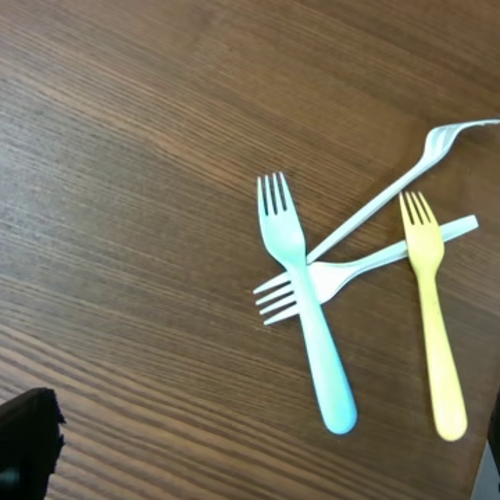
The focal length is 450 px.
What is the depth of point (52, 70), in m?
0.259
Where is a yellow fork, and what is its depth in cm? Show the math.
Location: (420, 222)
Opposite edges: (417, 194), (455, 439)
Apparent size = √((455 - 417)² + (439 - 194)²) = 248 px
Physical size ≈ 15.6 cm
Depth = focal length × physical size / apparent size = 450 × 15.6 / 248 = 28.3 cm
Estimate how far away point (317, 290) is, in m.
0.271
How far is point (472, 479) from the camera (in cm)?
28.4
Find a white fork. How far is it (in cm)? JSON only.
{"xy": [329, 275], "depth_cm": 27.2}
